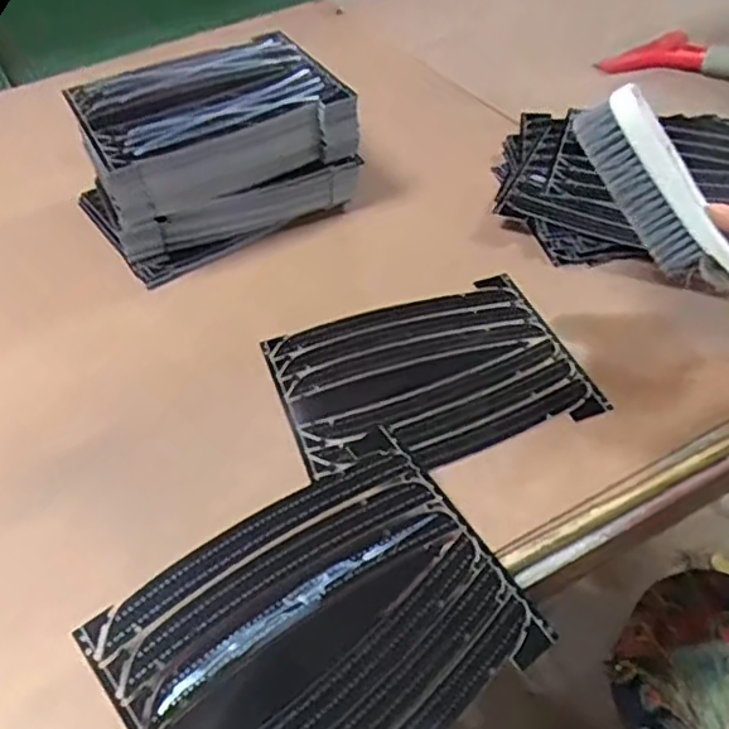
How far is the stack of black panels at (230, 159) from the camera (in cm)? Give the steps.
Edge pixels: (78, 201), (358, 120)
Actual size ≈ 20.2 cm
Apparent size = √((358 - 78)² + (201 - 120)²) = 291 px
Focal length ≈ 740 px
Depth = focal length · actual size / apparent size = 740 · 20.2 / 291 = 51.4 cm
